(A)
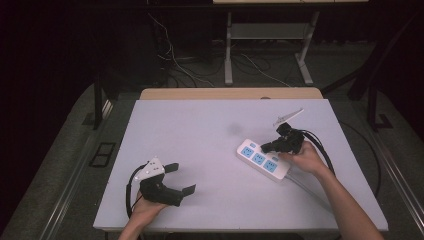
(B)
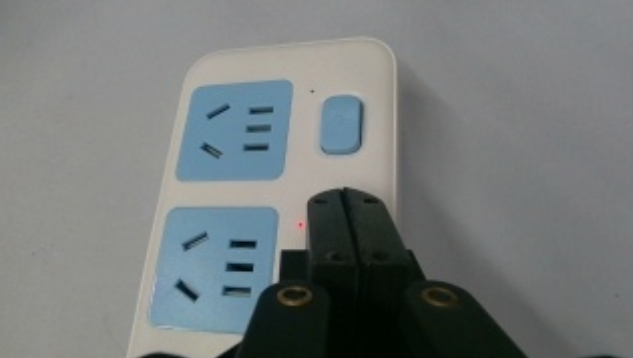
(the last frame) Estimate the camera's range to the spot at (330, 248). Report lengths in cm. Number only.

7.6

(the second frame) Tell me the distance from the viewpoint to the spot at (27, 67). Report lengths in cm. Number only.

21.3

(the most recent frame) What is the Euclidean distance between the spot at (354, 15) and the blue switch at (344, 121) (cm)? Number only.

7.4

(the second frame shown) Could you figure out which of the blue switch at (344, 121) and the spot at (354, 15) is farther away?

spot at (354, 15)

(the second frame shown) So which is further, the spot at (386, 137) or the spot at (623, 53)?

spot at (623, 53)

